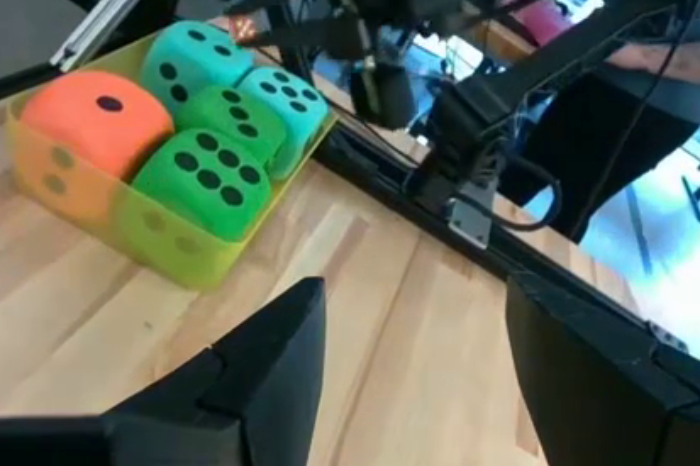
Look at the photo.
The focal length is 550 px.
**Sweeping the big green die near (226, 112) closer to the orange-red die near (97, 124): fingers go on which side of the big green die near (226, 112), left or right, in the camera view?**
right

**To find the orange-red die near (97, 124) in the image after spotting the big green die near (226, 112), should I look right or left?**
left

